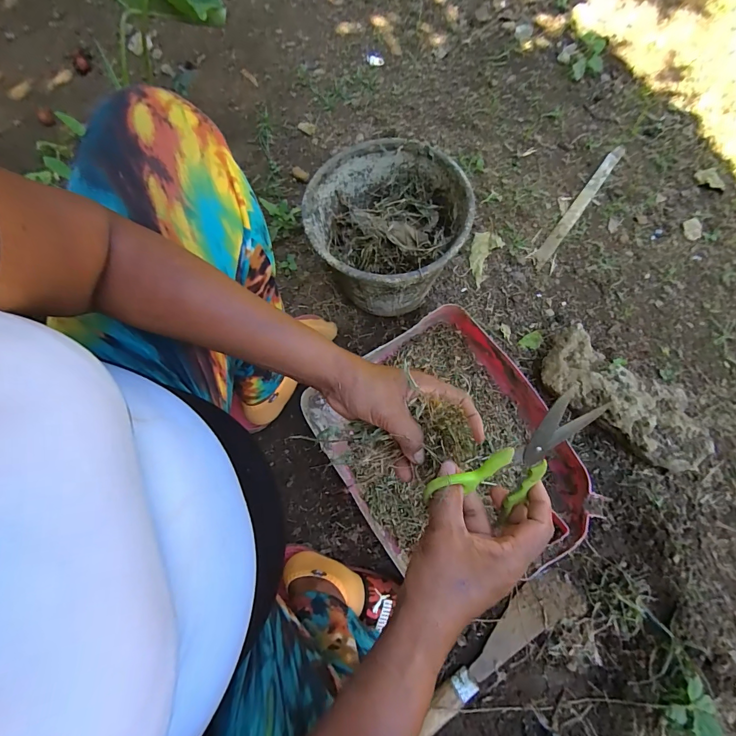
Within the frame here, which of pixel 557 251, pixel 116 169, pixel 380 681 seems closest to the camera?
pixel 380 681

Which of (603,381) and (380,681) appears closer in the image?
(380,681)

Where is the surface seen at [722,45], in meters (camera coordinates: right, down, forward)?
(1.087, -0.985, 1.125)

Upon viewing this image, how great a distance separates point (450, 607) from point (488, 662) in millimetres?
441

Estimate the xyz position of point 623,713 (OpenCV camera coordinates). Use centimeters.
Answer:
(38.4, 51.9, 53.3)

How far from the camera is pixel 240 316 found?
31.8 centimetres

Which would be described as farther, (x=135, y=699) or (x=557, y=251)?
(x=557, y=251)

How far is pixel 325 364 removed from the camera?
0.331 m

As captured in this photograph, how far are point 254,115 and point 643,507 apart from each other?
121.6 centimetres

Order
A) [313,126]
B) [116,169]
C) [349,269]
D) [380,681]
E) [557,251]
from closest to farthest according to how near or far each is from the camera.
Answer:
[380,681]
[116,169]
[349,269]
[557,251]
[313,126]

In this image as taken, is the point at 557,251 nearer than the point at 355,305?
No

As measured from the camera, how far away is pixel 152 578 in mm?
202

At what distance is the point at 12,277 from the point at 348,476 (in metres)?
0.523

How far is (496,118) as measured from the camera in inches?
38.60

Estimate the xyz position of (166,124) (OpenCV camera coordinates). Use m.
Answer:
(-0.175, -0.211, 0.331)

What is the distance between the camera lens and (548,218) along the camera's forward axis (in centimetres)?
85.8

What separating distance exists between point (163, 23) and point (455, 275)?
109.2cm

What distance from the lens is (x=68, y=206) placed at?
263 millimetres

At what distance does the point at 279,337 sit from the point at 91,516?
18.3 cm

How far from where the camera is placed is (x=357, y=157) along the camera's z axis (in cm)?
63.1

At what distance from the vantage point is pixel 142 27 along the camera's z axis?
1.064 meters

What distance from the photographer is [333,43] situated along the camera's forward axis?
1024mm

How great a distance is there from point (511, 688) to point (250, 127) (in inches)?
50.62
